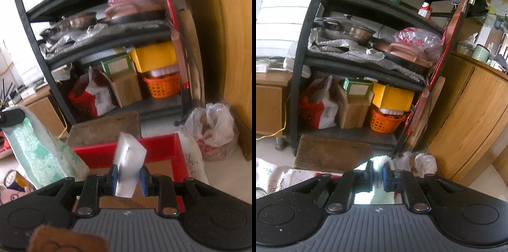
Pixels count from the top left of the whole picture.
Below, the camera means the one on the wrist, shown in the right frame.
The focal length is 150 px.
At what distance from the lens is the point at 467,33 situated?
750 millimetres

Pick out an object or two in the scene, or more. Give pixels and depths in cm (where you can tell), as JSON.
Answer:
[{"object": "orange basket", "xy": [386, 121], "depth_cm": 80.1}, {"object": "wooden cabinet", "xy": [474, 120], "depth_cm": 62.6}, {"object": "black shelf rack", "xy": [302, 64], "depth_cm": 42.1}, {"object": "pale green towel", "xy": [381, 160]}]

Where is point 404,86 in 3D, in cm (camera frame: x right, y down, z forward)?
(9.7, -16.9, 59.9)

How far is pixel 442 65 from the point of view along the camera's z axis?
1.844 feet

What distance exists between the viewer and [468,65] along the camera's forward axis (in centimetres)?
67.3

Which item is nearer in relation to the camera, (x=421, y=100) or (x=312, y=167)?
(x=312, y=167)

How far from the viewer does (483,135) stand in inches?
22.30

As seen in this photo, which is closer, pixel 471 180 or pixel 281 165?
pixel 281 165

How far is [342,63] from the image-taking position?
48.2 cm

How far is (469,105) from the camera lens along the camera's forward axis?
2.185ft

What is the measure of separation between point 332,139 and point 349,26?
16.62 inches

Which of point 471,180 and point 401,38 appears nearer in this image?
point 401,38

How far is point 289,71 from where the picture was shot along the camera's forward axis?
1.668ft

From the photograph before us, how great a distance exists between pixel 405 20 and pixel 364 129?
604 mm

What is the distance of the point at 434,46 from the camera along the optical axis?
494 mm

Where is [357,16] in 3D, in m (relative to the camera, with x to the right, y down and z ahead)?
(-0.138, -0.633, 0.653)

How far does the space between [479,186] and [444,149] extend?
0.68m
